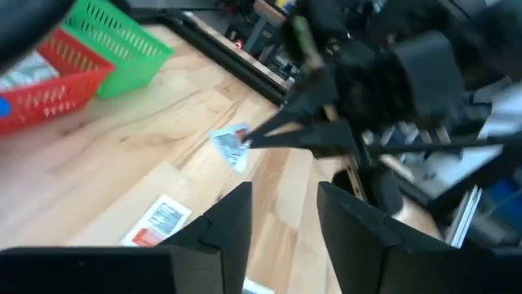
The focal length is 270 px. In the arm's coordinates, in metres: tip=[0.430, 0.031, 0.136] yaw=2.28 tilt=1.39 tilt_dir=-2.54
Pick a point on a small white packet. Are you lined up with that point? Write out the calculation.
Small white packet: at (164, 219)
Going straight down, the gripper lands: below the picture
Error right in the picture ≈ -0.036 m
Error up in the picture ≈ 0.084 m
Picture right, in the arm's axes = (cos(yaw), sin(yaw)) = (cos(2.28), sin(2.28)) = (-0.651, 0.759)
Picture up, in the arm's axes = (-sin(yaw), cos(yaw)) = (-0.759, -0.651)
Move = error right * picture right + error up * picture up = -0.036 * (-0.651, 0.759) + 0.084 * (-0.759, -0.651) = (-0.040, -0.082) m
Target = tip + move = (0.430, 0.031) + (-0.040, -0.082) = (0.390, -0.051) m
Distance to move = sqrt((-0.040)^2 + (-0.082)^2) = 0.091 m
Lined up (within 0.02 m)? 0.091 >= 0.02, so no
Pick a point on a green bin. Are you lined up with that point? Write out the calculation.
Green bin: at (99, 24)
Going straight down, the gripper lands: below the picture
Error right in the picture ≈ -0.221 m
Error up in the picture ≈ 0.312 m
Picture right, in the arm's axes = (cos(yaw), sin(yaw)) = (cos(2.28), sin(2.28)) = (-0.651, 0.759)
Picture up, in the arm's axes = (-sin(yaw), cos(yaw)) = (-0.759, -0.651)
Move = error right * picture right + error up * picture up = -0.221 * (-0.651, 0.759) + 0.312 * (-0.759, -0.651) = (-0.093, -0.371) m
Target = tip + move = (0.430, 0.031) + (-0.093, -0.371) = (0.337, -0.340) m
Distance to move = sqrt((-0.093)^2 + (-0.371)^2) = 0.382 m
Lined up (within 0.02 m)? 0.382 >= 0.02, so no
